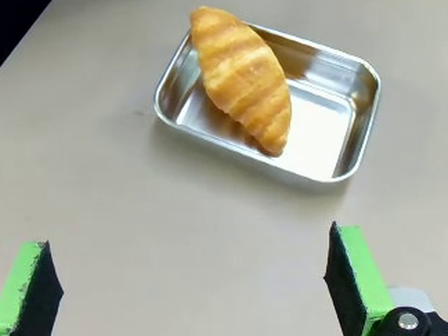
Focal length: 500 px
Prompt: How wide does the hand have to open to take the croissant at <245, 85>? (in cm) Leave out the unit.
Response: 6.7

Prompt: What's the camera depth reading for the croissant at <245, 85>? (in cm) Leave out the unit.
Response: 42.3

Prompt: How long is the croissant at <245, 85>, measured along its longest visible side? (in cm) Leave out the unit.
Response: 12.6

